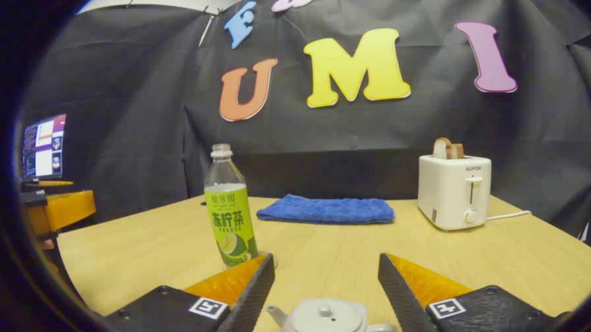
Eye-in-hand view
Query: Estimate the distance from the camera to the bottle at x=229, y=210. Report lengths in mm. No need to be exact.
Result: 252 mm.
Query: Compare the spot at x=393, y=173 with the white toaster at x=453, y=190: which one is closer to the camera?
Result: The white toaster at x=453, y=190.
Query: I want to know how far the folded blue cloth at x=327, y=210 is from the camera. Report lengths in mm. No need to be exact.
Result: 512 mm.
